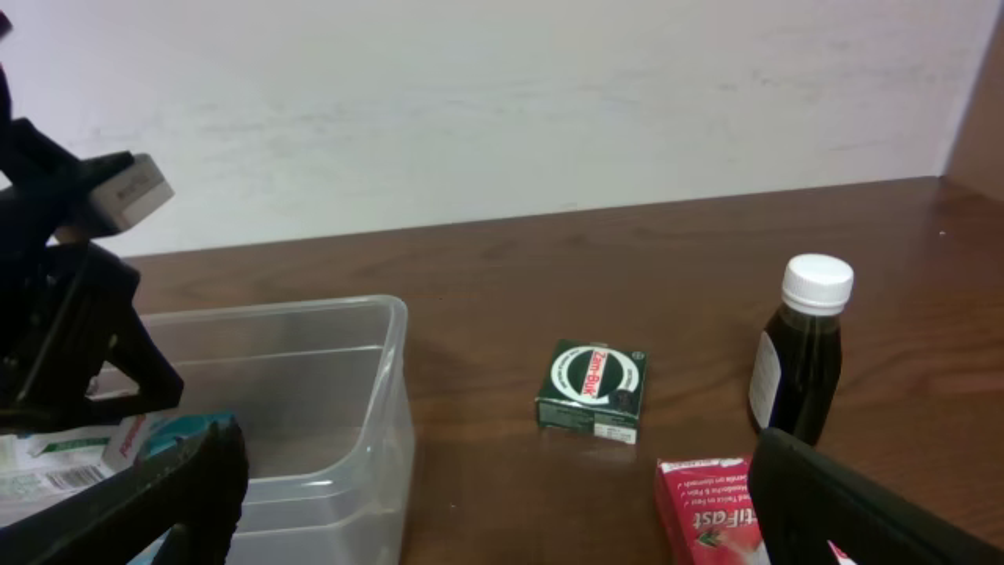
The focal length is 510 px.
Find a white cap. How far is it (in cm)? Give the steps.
Pixel: (818, 284)
Edges: (818, 255), (818, 314)
Size in pixels = 314 − 255 = 59 px
Real size ≈ 3.1 cm
Distance = focal length × real size ÷ size in pixels = 510 × 3.1 ÷ 59 = 26.8 cm
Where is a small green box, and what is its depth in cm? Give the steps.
Pixel: (593, 383)
Edges: (545, 380), (640, 398)
Size in pixels = √((640 − 545)² + (398 − 380)²) = 97 px
Real size ≈ 6.0 cm
Distance = focal length × real size ÷ size in pixels = 510 × 6.0 ÷ 97 = 31.5 cm
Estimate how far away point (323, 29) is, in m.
0.501
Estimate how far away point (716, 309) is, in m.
0.413
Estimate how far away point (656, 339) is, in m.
0.388
